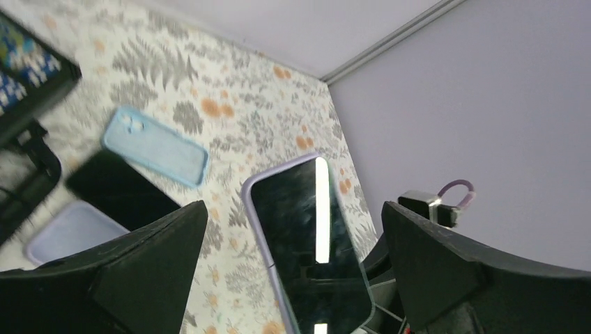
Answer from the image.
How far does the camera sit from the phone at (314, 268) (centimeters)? The camera is 23.0 cm from the phone at (314, 268).
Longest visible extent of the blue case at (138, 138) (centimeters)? close to 15.3 cm
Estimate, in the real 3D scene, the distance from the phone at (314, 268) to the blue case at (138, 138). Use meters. roughly 0.335 m
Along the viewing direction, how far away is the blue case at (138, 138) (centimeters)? 42.8 cm or so.
